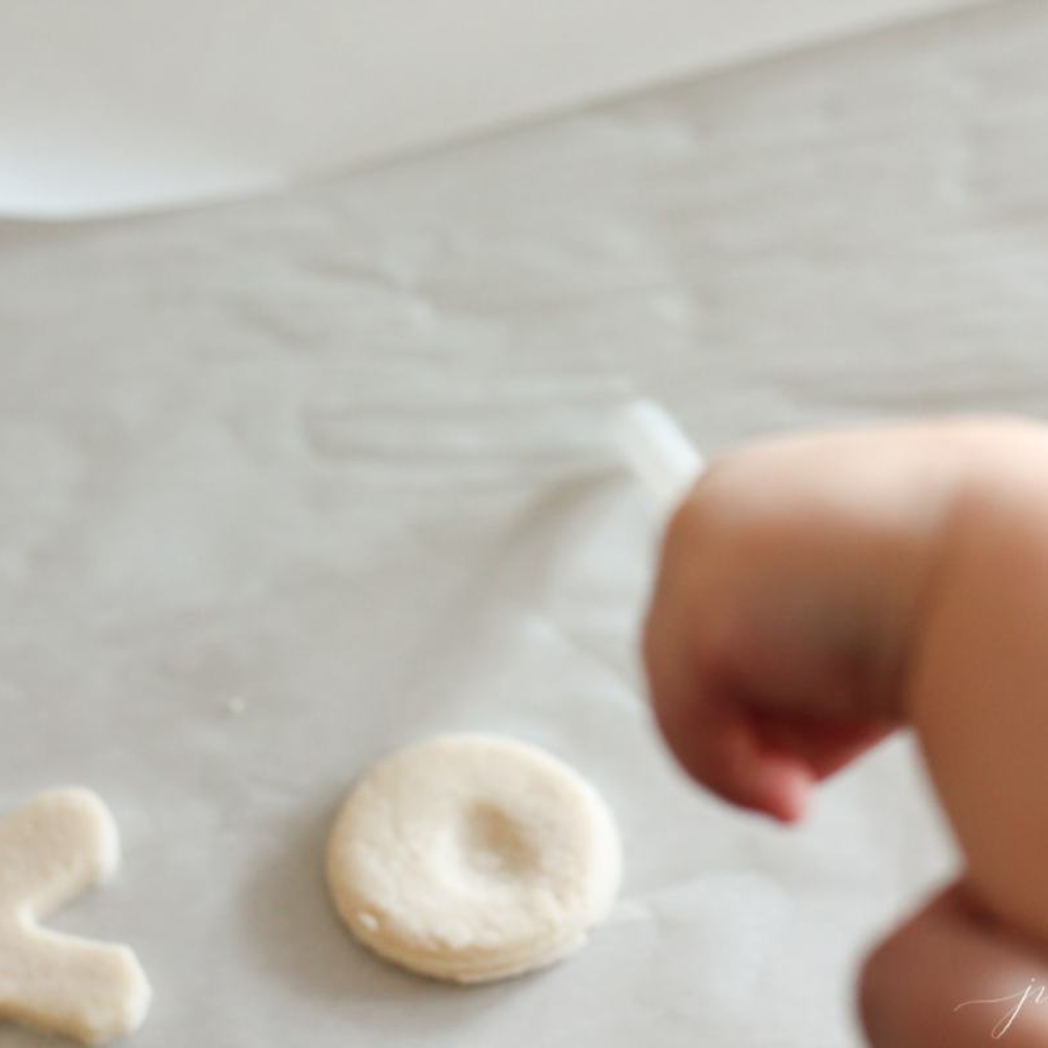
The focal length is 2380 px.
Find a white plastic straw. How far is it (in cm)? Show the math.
Pixel: (658, 453)
Opposite edges: (633, 401), (680, 502)
Apparent span = √((680 − 633)² + (502 − 401)²) = 111 px
Actual span ≈ 2.0 cm
Depth = focal length × actual span / apparent span = 2380 × 2.0 / 111 = 42.9 cm
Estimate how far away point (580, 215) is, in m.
0.485
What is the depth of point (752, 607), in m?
0.275
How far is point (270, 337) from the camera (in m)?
0.464
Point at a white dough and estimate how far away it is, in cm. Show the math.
Pixel: (472, 857)
Opposite edges: (328, 860), (620, 857)
Apparent span = √((620 − 328)² + (860 − 857)²) = 292 px
Actual span ≈ 4.7 cm
Depth = focal length × actual span / apparent span = 2380 × 4.7 / 292 = 38.3 cm
